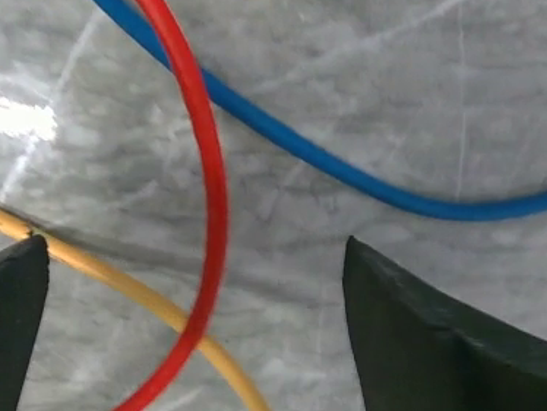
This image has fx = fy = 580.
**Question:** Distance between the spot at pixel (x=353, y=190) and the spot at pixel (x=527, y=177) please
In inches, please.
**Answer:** Approximately 2in

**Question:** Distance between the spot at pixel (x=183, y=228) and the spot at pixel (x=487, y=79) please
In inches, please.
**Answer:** Approximately 4in

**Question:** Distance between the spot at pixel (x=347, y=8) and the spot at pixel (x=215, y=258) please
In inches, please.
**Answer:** Approximately 3in

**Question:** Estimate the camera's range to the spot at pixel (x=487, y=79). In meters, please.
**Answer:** Approximately 0.18m

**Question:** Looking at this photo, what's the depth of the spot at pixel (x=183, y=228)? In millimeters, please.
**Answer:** Approximately 185mm

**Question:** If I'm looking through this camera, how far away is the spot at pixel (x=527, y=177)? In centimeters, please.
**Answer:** Approximately 20cm

